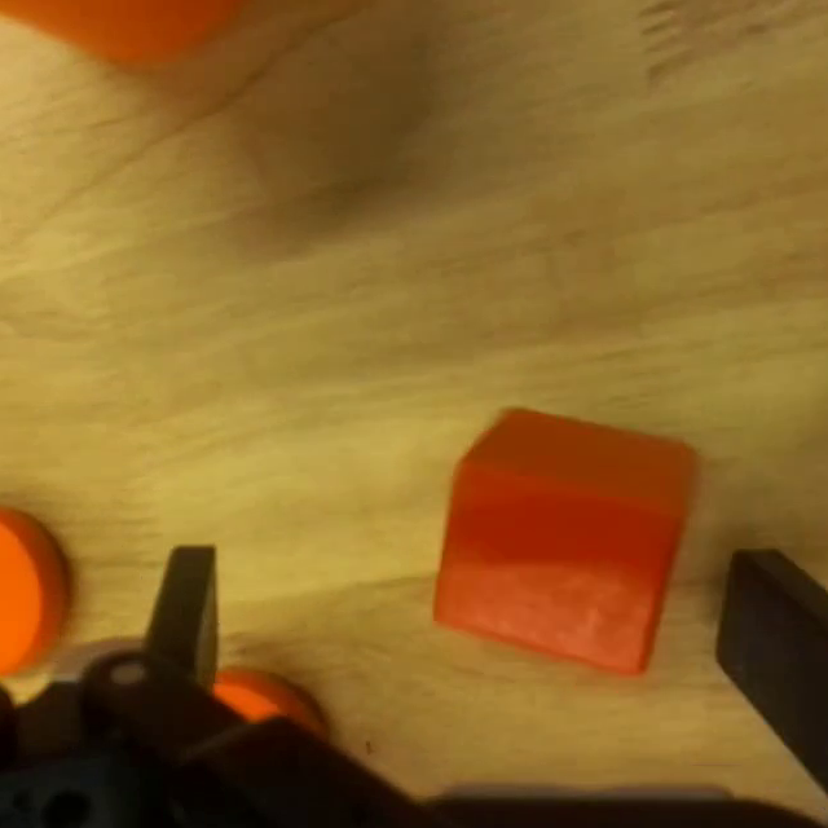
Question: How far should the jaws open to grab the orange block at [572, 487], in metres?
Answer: 0.032m

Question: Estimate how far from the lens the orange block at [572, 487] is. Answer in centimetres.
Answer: 14.0cm

